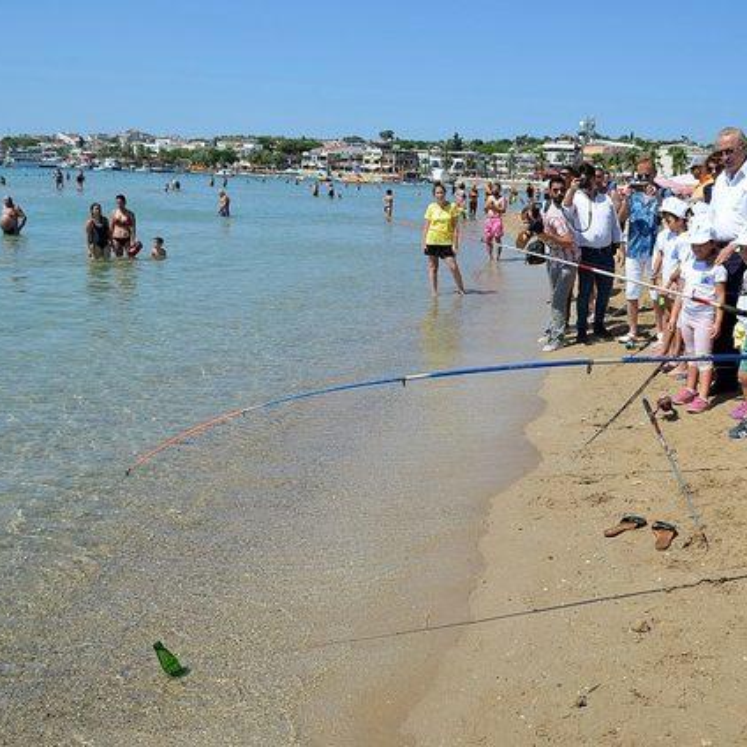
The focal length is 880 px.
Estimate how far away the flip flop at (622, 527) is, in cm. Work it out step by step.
Edge pixels: (603, 532), (645, 517)
True span ~ 25.8 cm
Span in pixels = sqrt((645 - 603)**2 + (532 - 517)**2) = 45 px
Depth = focal length * true span / span in pixels = 880 * 25.8 / 45 = 504.5 cm
